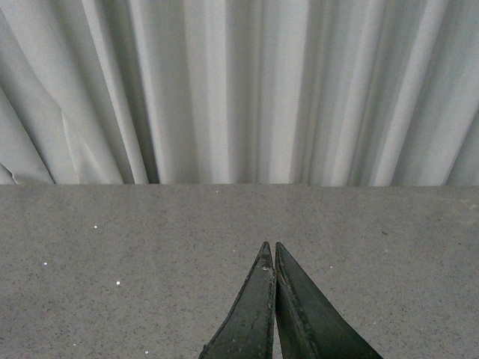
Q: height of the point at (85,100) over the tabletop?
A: It's 19.1 centimetres up.
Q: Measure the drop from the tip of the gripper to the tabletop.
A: The tips are 27.8 centimetres up.
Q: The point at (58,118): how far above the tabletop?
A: It's 15.1 centimetres up.
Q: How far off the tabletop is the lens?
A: The camera is at 35.0 centimetres.
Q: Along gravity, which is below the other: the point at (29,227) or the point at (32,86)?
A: The point at (29,227) is lower.
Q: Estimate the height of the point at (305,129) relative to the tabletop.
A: It's 11.4 centimetres up.
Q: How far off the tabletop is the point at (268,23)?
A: Its height is 31.2 centimetres.
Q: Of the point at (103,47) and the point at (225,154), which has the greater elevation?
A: The point at (103,47) is higher.
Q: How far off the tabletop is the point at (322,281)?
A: Its height is 0.0 centimetres.
